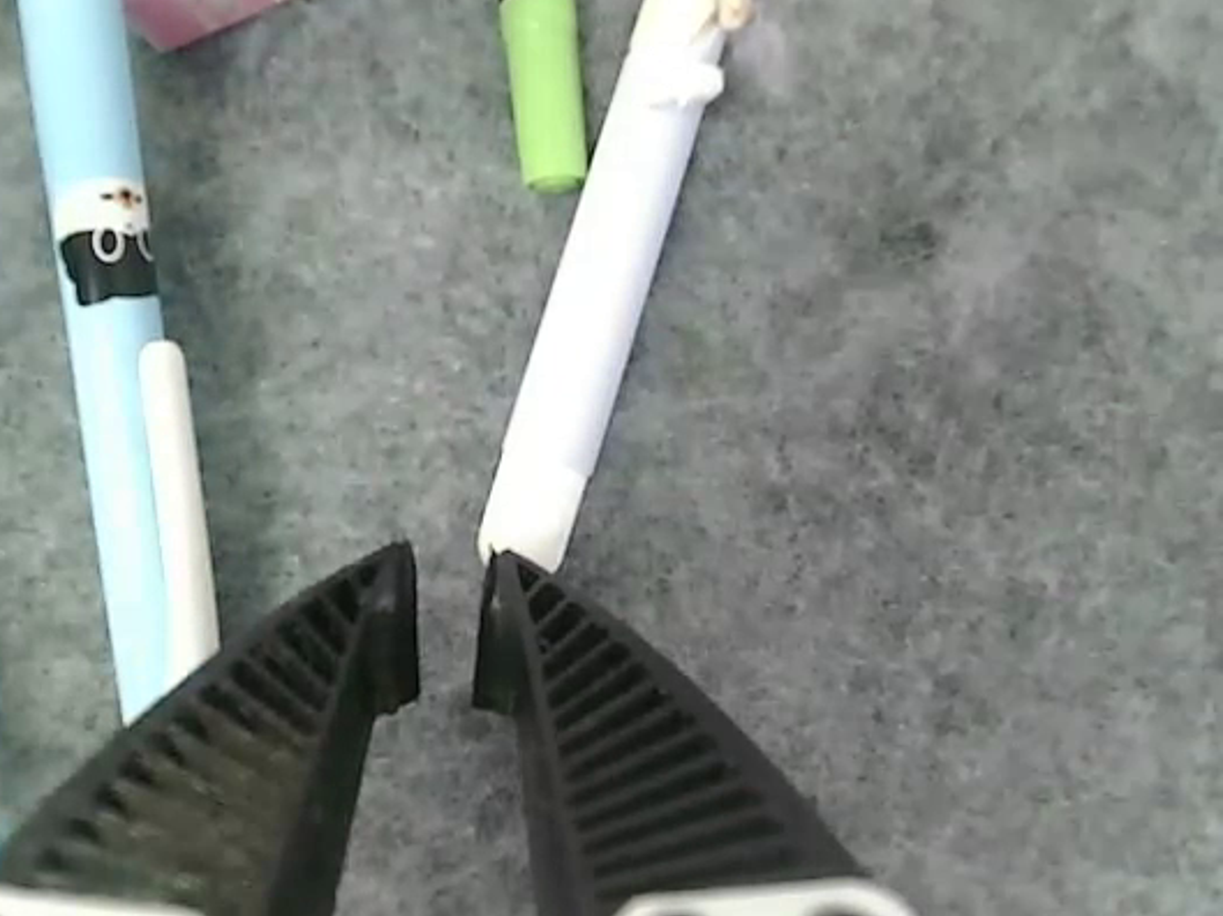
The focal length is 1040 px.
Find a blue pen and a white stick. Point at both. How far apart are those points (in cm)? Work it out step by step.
Blue pen: at (102, 209), depth ≈ 11.8 cm
White stick: at (611, 304), depth ≈ 13.3 cm
Offset in the image plane ≈ 6.0 cm
Depth offset = 13.3 − 11.8 = 1.5 cm
Distance = √(offset in the image plane² + depth offset²) = √(6.0² + 1.5²) = 6.2 cm
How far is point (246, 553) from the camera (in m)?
0.134
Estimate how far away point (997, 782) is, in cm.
14.3
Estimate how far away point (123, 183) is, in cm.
11.9
